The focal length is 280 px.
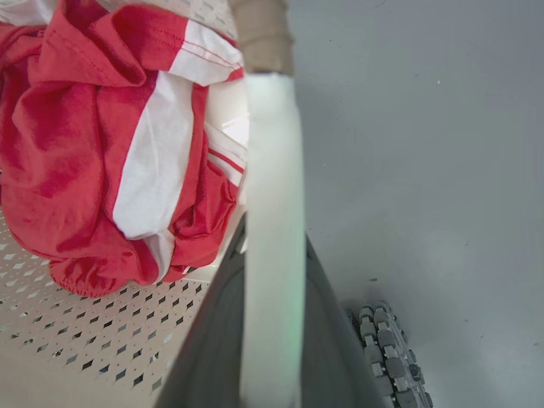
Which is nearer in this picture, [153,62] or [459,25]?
[153,62]

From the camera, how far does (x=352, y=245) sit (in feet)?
1.560

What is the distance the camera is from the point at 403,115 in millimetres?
404

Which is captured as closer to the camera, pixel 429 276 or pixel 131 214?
pixel 131 214

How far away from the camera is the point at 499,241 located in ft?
1.389

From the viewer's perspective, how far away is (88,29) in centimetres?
17.4

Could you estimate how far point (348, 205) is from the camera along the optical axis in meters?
0.459

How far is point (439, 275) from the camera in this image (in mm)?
461

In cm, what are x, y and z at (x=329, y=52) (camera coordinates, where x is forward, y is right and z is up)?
(39.4, 8.0, 21.5)

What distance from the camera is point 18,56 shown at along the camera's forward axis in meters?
0.183

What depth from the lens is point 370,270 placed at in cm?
48.1

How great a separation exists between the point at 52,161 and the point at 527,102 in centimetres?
53.7

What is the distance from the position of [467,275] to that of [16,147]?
58.2 cm

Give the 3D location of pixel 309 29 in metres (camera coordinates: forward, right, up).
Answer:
(0.390, 0.051, 0.246)

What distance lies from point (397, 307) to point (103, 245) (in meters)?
0.469

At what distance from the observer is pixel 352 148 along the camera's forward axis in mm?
433

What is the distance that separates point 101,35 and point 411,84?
37.5 centimetres

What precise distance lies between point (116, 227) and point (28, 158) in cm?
8.0

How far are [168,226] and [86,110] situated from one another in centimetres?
10.9

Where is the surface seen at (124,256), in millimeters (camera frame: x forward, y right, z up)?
(235, -126, -45)

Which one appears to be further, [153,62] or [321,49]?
[321,49]
